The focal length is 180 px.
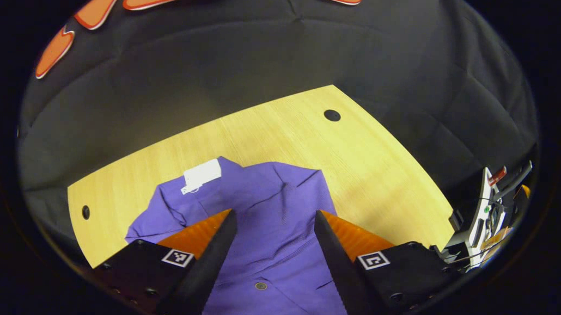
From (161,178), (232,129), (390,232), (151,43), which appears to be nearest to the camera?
(151,43)

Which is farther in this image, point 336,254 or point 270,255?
point 270,255

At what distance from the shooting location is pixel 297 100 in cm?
56.5

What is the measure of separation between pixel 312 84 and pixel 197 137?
0.430 meters

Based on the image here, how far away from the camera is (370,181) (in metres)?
0.399

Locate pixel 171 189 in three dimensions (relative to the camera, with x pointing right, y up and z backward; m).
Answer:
(-0.265, -0.094, -0.362)

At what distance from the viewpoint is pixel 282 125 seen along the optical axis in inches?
19.56

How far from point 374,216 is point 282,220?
21.8cm

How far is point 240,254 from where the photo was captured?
0.284 m

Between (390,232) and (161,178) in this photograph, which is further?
(161,178)

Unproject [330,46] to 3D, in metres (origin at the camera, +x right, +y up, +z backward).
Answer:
(0.145, 0.352, -0.381)

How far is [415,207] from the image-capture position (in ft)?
1.157

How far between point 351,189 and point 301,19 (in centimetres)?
45.8

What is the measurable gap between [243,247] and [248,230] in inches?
1.68

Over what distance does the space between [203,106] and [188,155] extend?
15.8 centimetres

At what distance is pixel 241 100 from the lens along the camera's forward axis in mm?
472

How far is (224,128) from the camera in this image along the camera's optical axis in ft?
1.587

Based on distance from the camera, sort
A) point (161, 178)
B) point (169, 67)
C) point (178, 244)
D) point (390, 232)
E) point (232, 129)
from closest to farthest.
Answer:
point (178, 244)
point (169, 67)
point (390, 232)
point (161, 178)
point (232, 129)

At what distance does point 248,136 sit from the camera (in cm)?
46.8

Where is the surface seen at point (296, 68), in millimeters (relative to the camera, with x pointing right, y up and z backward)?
(47, 285, -435)

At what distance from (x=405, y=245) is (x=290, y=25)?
0.430 m

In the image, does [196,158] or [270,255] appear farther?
[196,158]

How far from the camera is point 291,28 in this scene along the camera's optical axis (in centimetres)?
27.8
